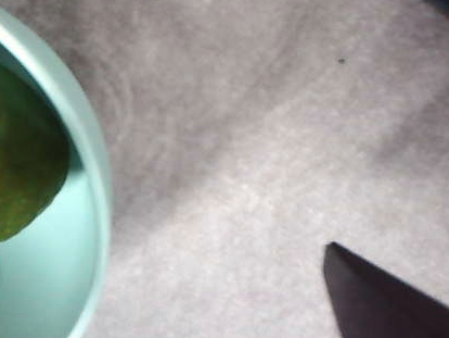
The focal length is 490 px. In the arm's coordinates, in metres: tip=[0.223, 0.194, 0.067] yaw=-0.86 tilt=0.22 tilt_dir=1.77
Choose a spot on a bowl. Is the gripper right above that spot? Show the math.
Bowl: pixel (87, 155)
Going straight down, the gripper lands at: (185, 195)
Offset right in the picture ≈ -0.013 m
Offset up in the picture ≈ 0.032 m
Picture right, in the arm's axes = (cos(yaw), sin(yaw)) = (cos(-0.86), sin(-0.86)) = (0.652, -0.758)
Picture up, in the arm's axes = (-sin(yaw), cos(yaw)) = (0.758, 0.652)
Move = offset right · picture right + offset up · picture up = -0.013 · (0.652, -0.758) + 0.032 · (0.758, 0.652) = (0.016, 0.031) m
Goal = tip + move = (0.223, 0.194) + (0.016, 0.031) = (0.239, 0.225) m
Length of the move = √(0.016² + 0.031²) = 0.035 m
Lined up (within 0.02 m)? 0.035 ≥ 0.02, so no
